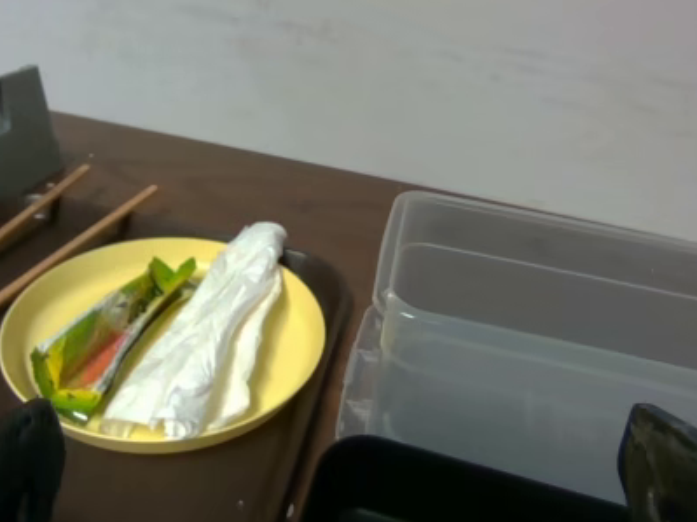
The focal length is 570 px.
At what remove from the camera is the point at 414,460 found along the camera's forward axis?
25.9 cm

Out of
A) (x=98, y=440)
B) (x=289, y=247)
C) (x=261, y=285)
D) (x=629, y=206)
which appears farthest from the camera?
(x=629, y=206)

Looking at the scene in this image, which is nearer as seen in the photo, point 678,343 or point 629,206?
point 678,343

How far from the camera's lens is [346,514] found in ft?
0.890

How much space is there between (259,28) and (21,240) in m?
0.309

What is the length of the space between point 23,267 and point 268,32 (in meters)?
0.331

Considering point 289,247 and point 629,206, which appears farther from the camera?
point 629,206

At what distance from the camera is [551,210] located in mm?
608

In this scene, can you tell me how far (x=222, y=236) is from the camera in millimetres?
467

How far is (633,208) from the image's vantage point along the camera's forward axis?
0.591 m

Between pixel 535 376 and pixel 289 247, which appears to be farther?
pixel 289 247

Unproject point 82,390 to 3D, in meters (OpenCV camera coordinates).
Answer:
(-0.139, 0.068, 0.295)

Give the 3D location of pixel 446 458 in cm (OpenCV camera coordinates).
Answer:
(4.3, 8.8, 25.7)

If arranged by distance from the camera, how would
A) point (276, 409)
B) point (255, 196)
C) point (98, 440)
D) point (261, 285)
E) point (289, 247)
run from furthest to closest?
point (255, 196) > point (289, 247) > point (261, 285) > point (276, 409) > point (98, 440)

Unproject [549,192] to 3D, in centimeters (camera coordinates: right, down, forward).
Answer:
(21.1, -7.2, 60.0)

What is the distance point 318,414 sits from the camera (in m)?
0.319

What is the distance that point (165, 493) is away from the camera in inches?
10.46

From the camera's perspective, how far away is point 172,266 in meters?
0.407

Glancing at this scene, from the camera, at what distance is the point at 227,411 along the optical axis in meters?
0.295

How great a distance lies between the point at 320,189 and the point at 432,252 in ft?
0.786

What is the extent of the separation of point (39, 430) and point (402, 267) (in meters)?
0.272

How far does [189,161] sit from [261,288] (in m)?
0.277

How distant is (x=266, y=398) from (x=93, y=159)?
0.367 metres
